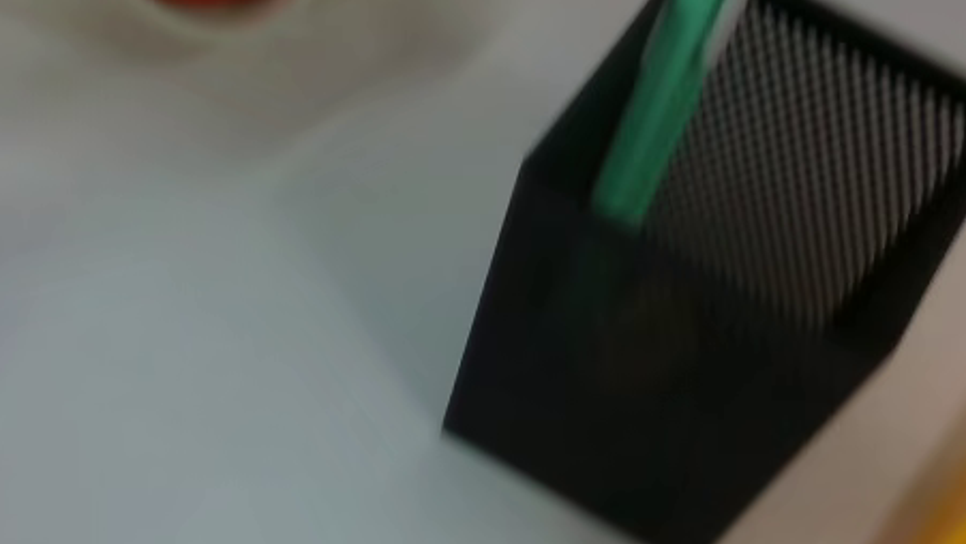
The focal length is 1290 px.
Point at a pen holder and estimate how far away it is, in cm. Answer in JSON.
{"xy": [737, 348], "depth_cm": 23.6}
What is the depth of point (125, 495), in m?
0.306
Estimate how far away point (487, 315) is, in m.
0.269
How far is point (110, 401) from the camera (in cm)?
31.6
